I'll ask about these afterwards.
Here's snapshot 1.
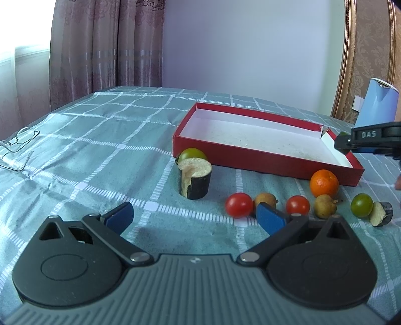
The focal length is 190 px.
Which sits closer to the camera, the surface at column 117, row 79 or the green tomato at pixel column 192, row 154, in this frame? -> the green tomato at pixel column 192, row 154
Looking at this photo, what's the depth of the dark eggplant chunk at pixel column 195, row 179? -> roughly 18.1cm
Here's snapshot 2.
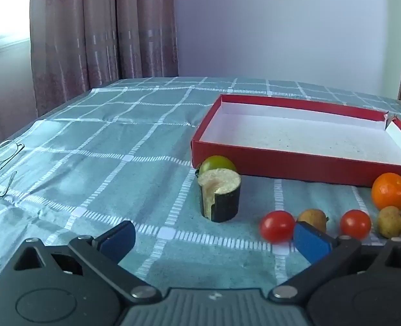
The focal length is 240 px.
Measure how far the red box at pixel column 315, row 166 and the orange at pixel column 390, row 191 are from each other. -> roughly 8.3cm
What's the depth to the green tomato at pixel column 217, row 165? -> roughly 21.9cm
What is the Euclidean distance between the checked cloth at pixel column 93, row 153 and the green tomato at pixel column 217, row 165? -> roughly 18.4cm
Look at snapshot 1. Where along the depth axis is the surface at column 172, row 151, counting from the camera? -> roughly 27.5cm
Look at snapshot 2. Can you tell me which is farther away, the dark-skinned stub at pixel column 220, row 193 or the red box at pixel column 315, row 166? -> the red box
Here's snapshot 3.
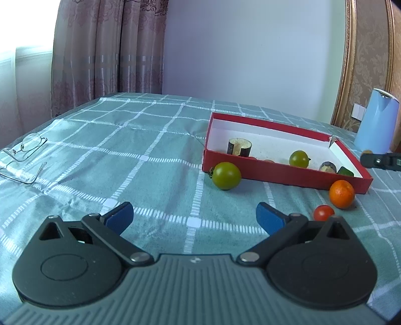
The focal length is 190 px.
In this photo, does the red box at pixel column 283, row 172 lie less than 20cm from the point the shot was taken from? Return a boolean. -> false
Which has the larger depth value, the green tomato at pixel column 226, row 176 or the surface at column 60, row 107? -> the surface at column 60, row 107
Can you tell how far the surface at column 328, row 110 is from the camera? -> roughly 96.0cm
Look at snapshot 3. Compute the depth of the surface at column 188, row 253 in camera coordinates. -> roughly 14.3cm
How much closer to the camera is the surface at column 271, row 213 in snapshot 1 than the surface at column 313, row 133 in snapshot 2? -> 21.7cm
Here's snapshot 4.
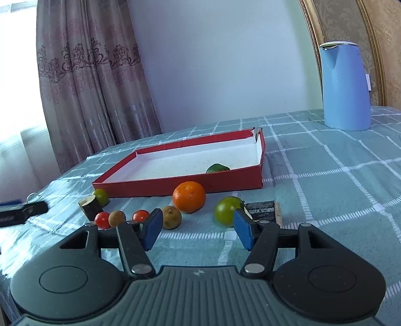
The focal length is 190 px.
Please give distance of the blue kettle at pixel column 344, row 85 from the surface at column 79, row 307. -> roughly 55.0cm
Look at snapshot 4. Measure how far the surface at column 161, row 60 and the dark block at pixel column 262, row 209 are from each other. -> roughly 141.8cm
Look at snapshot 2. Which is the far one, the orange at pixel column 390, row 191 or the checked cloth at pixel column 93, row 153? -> the checked cloth
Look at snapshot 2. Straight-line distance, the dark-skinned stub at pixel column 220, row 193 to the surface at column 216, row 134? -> roughly 16.8cm
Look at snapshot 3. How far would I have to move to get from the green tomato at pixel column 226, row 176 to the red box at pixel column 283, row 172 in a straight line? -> roughly 8.7cm
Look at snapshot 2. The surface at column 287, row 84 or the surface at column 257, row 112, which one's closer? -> the surface at column 257, row 112
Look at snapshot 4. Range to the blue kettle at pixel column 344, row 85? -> roughly 34.7cm
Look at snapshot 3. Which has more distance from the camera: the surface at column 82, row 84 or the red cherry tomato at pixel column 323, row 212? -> the surface at column 82, row 84
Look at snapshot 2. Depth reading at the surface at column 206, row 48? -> roughly 123.2cm
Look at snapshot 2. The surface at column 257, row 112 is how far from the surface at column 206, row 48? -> roughly 100.5cm
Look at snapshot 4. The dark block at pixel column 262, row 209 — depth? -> roughly 17.1cm
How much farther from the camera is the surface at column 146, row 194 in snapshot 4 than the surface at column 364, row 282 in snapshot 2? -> 25.6cm
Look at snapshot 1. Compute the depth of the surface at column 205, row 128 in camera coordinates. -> roughly 35.8cm
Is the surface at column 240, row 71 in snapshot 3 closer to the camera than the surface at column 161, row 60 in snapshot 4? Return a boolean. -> true
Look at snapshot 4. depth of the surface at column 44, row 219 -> roughly 30.1cm
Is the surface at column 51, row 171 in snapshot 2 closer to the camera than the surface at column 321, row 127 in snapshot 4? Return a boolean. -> true
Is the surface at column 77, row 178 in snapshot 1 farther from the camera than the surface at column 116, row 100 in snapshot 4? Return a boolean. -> false
